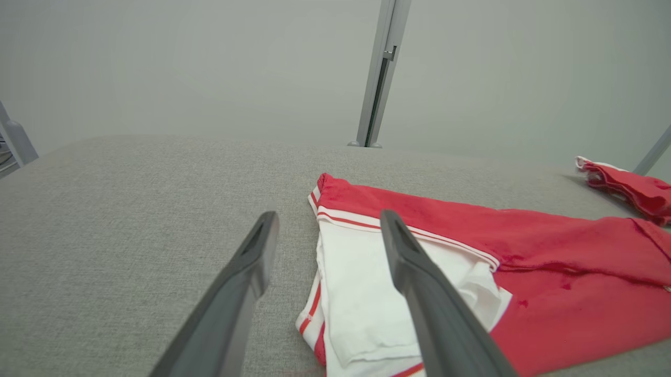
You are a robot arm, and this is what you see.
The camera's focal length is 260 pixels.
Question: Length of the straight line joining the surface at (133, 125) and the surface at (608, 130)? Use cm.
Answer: 147.7 cm

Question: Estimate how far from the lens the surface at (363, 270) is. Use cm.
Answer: 19.9 cm

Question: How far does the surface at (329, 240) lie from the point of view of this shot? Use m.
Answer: 0.215 m

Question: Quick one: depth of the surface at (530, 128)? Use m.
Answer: 0.792 m

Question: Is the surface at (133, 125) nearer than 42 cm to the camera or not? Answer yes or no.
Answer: no

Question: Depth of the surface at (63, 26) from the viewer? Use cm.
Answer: 53.1 cm

